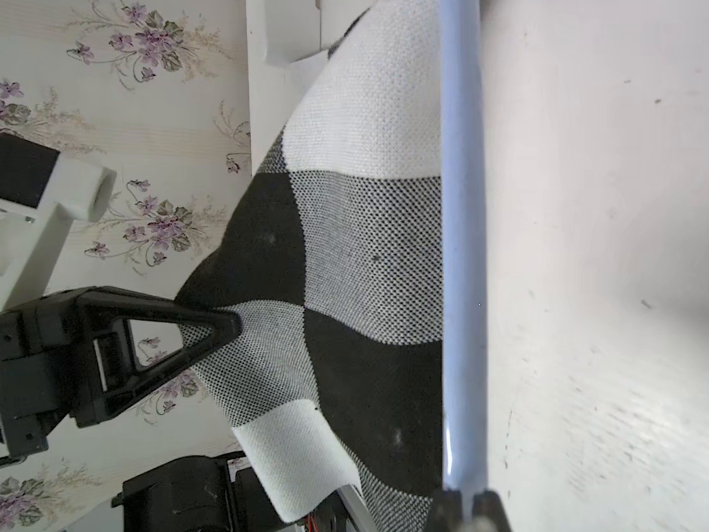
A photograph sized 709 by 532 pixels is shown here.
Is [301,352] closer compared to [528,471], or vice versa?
[528,471]

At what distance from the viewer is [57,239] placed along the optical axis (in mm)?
279

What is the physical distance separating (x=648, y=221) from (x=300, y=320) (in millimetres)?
199

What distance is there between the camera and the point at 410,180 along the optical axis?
0.18 metres

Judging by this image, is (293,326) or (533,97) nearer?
(533,97)

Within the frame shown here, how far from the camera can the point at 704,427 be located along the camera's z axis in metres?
0.10

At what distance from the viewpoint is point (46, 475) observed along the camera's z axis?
0.70m

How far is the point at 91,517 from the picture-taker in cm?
42.3

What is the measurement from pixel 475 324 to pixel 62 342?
8.92 inches

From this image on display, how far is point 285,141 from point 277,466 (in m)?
0.20

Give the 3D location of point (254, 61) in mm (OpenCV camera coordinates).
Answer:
(-118, -243, 602)

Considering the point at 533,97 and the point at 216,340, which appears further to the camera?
the point at 216,340

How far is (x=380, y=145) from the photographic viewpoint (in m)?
0.18

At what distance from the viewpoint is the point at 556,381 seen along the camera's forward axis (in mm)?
152

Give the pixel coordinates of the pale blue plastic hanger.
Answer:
(461, 214)

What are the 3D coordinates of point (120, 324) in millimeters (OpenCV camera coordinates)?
(-125, 31, 283)

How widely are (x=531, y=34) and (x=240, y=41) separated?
62.5 centimetres

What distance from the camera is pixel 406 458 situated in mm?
206
